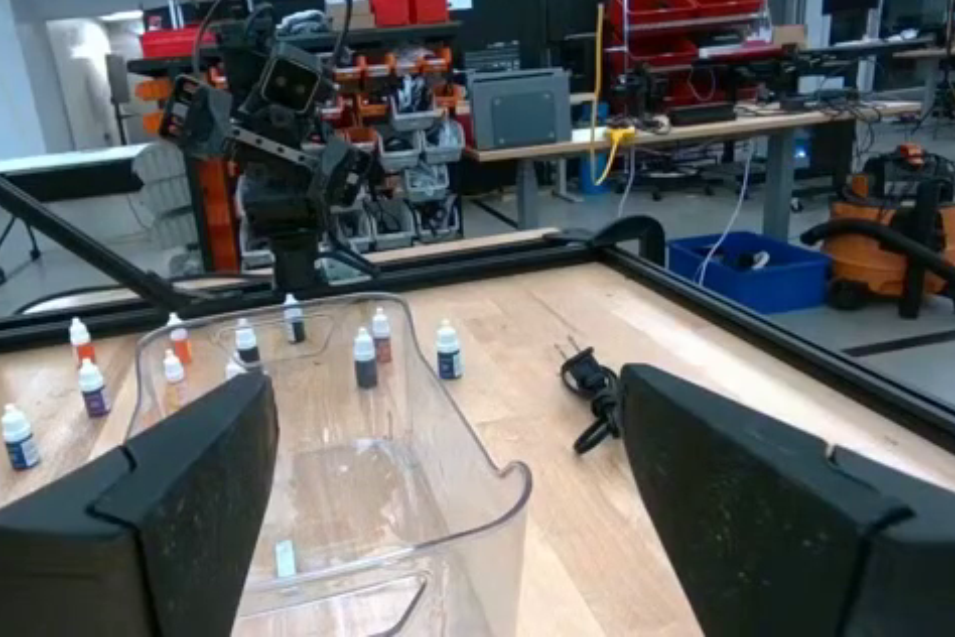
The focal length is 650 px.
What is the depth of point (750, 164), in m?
3.460
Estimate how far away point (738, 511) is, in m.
0.076
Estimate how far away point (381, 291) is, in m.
0.737
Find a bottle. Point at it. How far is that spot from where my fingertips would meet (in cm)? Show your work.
Where the fingertips would meet: at (450, 390), depth ≈ 10.9 cm
Bottle: at (25, 454), depth ≈ 46.2 cm
Forward = object depth − fingertip depth = 46.2 − 10.9 = 35.3 cm
Right of the fingertips ≈ -26.9 cm
Down from the fingertips ≈ 10.6 cm
Straight-line distance = √(forward² + right² + down²) = √(35.3² + (-26.9)² + 10.6²) = 45.6 cm
